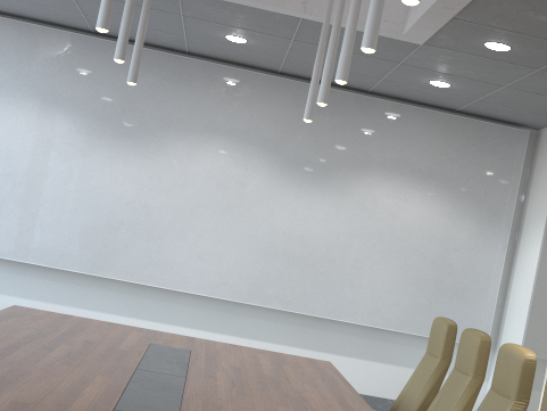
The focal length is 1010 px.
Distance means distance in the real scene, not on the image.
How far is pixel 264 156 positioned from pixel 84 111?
1.94m

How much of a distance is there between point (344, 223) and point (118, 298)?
8.45ft

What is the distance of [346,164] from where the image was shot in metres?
11.0

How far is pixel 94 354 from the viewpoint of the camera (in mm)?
5541

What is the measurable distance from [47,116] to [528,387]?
7.27 meters

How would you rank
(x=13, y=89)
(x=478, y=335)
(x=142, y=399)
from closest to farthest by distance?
(x=142, y=399), (x=478, y=335), (x=13, y=89)

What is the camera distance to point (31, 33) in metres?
10.8

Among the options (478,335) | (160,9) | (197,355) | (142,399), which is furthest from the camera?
(160,9)

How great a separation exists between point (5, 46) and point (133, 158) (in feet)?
5.72

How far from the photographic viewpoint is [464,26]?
742cm

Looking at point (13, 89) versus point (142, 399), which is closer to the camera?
point (142, 399)

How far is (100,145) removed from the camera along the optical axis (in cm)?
1085

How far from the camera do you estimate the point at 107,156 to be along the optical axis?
10857 mm

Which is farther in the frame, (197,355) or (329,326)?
(329,326)

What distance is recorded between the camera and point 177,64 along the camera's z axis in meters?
10.9

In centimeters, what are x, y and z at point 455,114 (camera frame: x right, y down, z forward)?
(205, -102, 1130)

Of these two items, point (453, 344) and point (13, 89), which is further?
point (13, 89)

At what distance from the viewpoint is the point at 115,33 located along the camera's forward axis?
10771mm

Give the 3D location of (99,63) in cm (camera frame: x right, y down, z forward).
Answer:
(-182, -149, 1088)

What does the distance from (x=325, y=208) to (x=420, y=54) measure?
2.76 meters

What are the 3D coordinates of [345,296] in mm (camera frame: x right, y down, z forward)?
(784, 996, 10974)

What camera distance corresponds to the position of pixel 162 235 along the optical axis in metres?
10.9

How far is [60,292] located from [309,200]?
2855 millimetres
